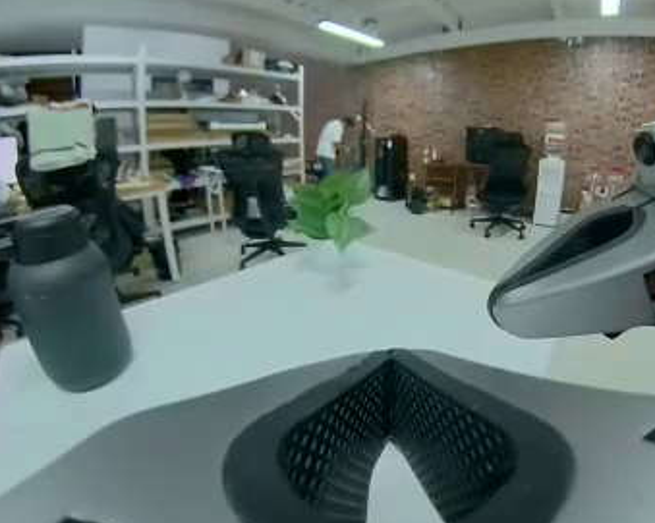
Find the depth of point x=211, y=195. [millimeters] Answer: Roughly 3095 mm.
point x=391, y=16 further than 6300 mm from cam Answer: nope
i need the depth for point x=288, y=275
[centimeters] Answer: The camera is 64.4 cm from point x=288, y=275.
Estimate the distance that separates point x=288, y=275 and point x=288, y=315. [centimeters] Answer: Estimated: 15.3 cm.
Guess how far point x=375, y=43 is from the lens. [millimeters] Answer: Close to 3301 mm.
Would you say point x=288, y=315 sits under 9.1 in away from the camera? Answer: nope
